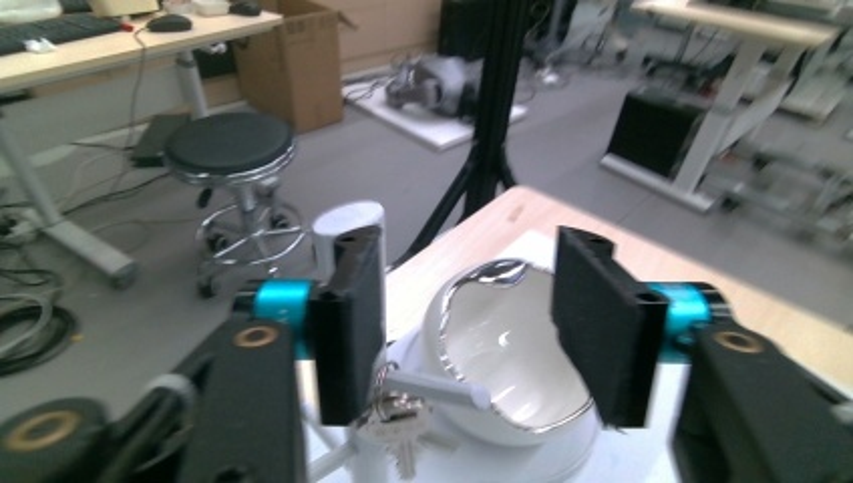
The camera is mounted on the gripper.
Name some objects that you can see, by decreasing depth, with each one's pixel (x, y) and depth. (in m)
1. cardboard box: [292, 73], 1.961 m
2. white desk: [727, 121], 1.611 m
3. black tripod stand: [485, 166], 1.394 m
4. white desk: [27, 127], 1.356 m
5. black computer mouse: [167, 23], 1.215 m
6. black keyboard: [65, 29], 1.101 m
7. black round stool: [240, 153], 1.065 m
8. white desk: [819, 345], 0.459 m
9. white bowl: [489, 325], 0.352 m
10. silver key: [395, 423], 0.163 m

